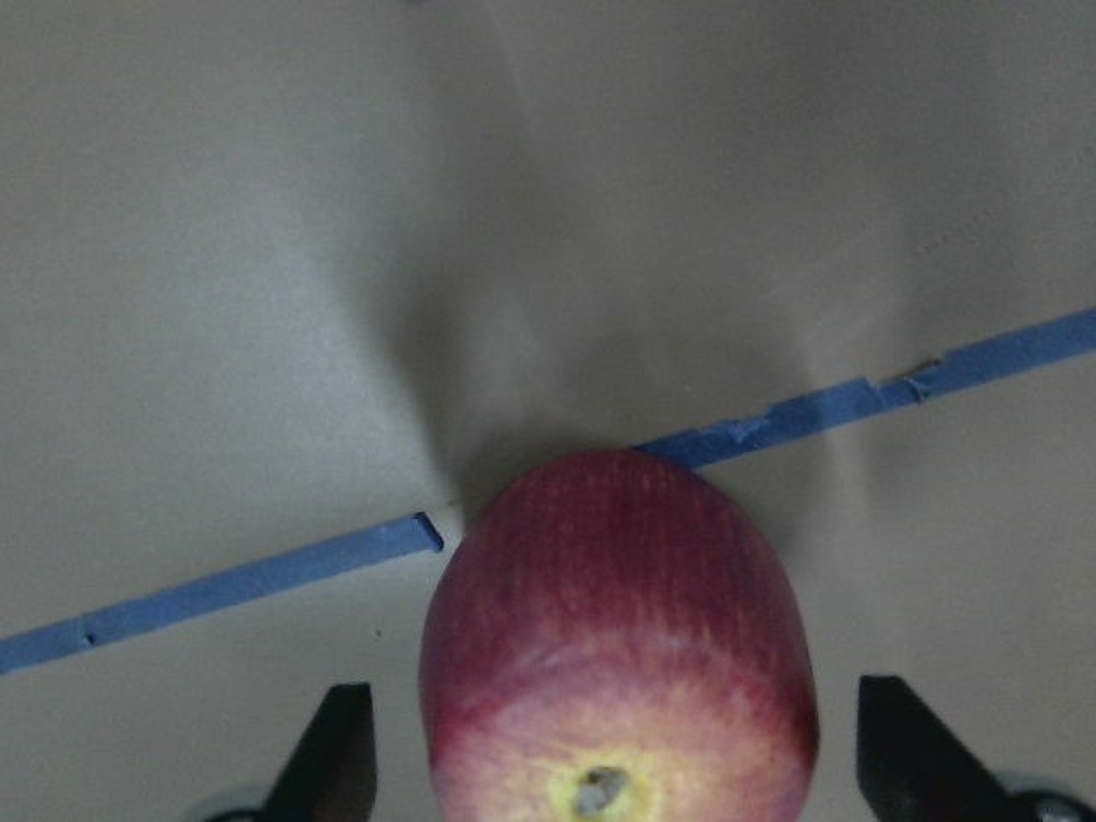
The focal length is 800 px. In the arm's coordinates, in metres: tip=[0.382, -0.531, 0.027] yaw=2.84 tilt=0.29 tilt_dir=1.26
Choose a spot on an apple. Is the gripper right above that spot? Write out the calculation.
Apple: pixel (613, 667)
Where the gripper would land: (600, 600)
Error right in the image ≈ -0.002 m
Error up in the image ≈ 0.036 m (measured parallel to the ground, though from here the point appears below the landing spot)
Image right, in the arm's axes = (cos(yaw), sin(yaw)) = (cos(2.84), sin(2.84)) = (-0.955, 0.297)
Image up, in the arm's axes = (-sin(yaw), cos(yaw)) = (-0.297, -0.955)
Move = error right × image right + error up × image up = -0.002 × (-0.955, 0.297) + 0.036 × (-0.297, -0.955) = (-0.009, -0.035) m
Goal = tip + move = (0.382, -0.531) + (-0.009, -0.035) = (0.373, -0.566) m
Distance to move = √((-0.009)² + (-0.035)²) = 0.036 m
Lined up (within 0.02 m)? 0.036 ≥ 0.02, so no
